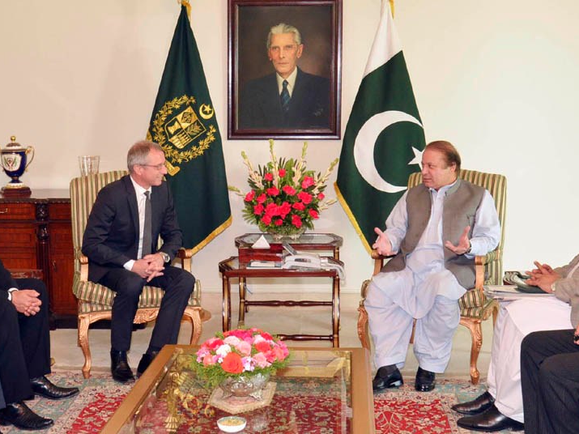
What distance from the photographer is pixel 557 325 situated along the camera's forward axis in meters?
3.89

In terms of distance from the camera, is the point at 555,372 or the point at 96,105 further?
the point at 96,105

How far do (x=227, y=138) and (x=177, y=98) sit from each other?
51cm

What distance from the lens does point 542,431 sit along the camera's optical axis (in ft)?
11.1

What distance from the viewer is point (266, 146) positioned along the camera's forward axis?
618 centimetres

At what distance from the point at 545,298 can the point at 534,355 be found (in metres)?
0.51

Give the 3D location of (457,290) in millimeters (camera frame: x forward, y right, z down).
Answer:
(4452, 887, 386)

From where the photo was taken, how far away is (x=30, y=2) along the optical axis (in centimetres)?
606

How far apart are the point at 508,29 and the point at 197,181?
8.07ft

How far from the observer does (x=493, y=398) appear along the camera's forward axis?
13.4 feet

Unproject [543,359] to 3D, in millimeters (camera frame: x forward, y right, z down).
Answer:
(3567, 1071, 599)

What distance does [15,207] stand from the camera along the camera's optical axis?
214 inches

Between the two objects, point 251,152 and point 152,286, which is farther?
point 251,152

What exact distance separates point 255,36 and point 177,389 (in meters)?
3.47

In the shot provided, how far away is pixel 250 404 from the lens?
304 centimetres

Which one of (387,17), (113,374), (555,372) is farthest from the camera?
(387,17)

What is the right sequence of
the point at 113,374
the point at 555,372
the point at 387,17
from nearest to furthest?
the point at 555,372 → the point at 113,374 → the point at 387,17

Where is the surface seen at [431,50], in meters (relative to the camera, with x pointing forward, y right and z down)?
(6.04, 1.01, -1.19)

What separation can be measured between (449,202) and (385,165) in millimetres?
1238

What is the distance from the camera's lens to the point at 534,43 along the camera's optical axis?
6035mm

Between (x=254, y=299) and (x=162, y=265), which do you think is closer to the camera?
(x=162, y=265)

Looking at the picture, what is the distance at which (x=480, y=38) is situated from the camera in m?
6.04

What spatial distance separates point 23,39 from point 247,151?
5.98 feet
